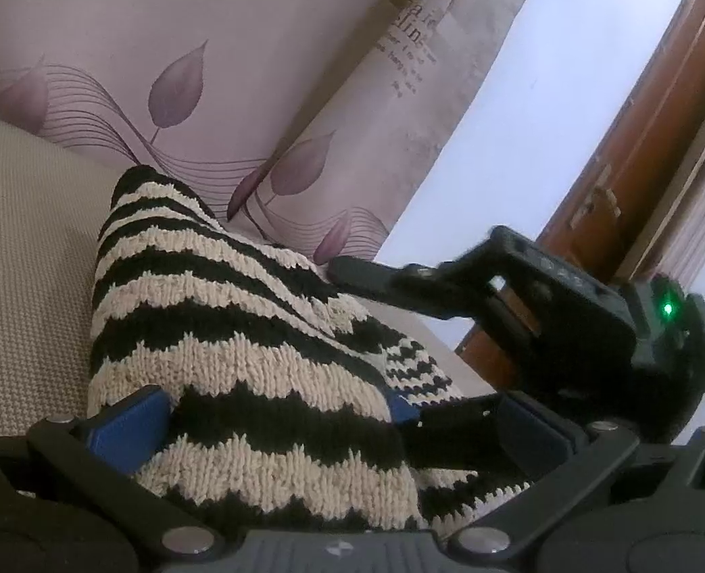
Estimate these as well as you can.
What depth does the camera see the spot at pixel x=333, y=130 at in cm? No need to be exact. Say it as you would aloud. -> Fifty-one centimetres
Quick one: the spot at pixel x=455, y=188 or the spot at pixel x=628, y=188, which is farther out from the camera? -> The spot at pixel x=628, y=188
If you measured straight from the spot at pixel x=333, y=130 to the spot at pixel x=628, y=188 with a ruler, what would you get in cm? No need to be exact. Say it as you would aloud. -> Ninety-five centimetres
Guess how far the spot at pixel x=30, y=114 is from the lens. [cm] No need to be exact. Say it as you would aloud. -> Thirty-five centimetres
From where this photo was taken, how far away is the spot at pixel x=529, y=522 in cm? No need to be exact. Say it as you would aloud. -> Seven centimetres
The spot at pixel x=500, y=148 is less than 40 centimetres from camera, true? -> No
